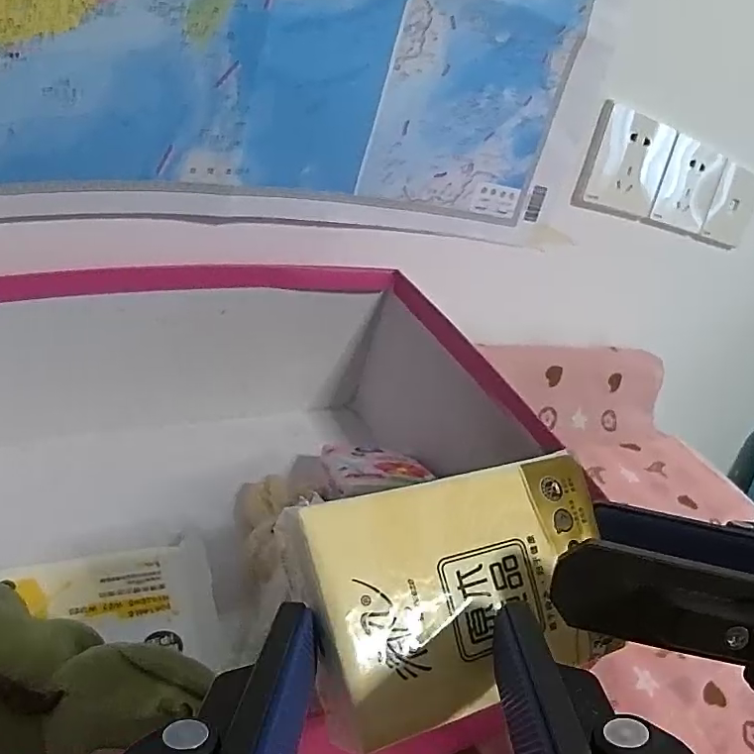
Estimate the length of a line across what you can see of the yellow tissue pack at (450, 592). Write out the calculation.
Actual size ≈ 4.9 cm
Edges: (426, 483), (476, 709)
Size in pixels = √((476 − 426)² + (709 − 483)²) = 231 px
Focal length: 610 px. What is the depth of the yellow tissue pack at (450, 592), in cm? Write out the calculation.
Distance = focal length × actual size ÷ size in pixels = 610 × 4.9 ÷ 231 = 12.9 cm
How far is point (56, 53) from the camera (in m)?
0.196
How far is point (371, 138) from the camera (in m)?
0.303
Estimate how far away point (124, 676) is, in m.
0.149
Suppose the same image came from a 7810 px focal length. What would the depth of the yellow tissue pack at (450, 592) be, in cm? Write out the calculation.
Distance = focal length × actual size ÷ size in pixels = 7810 × 4.9 ÷ 231 = 165.7 cm
